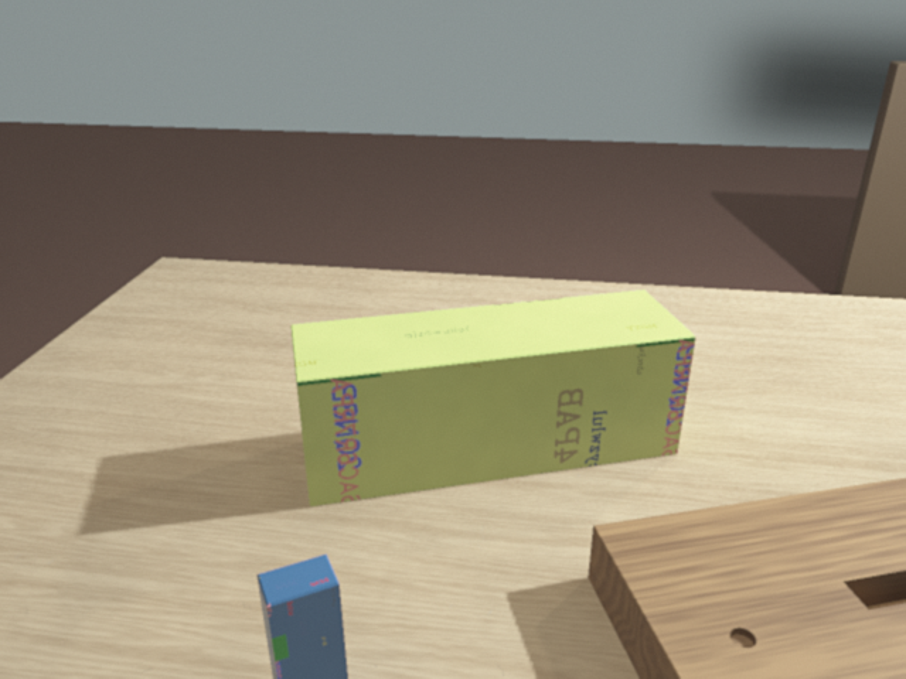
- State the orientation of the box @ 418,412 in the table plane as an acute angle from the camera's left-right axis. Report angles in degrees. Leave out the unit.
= 13
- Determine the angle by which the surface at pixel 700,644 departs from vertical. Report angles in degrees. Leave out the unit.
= 90
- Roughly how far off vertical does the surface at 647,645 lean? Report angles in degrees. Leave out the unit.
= 0
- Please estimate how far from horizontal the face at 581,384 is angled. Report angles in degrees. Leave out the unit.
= 90
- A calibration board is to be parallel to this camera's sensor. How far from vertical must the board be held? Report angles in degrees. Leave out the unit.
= 27
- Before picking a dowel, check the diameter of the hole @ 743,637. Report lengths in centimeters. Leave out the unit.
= 1
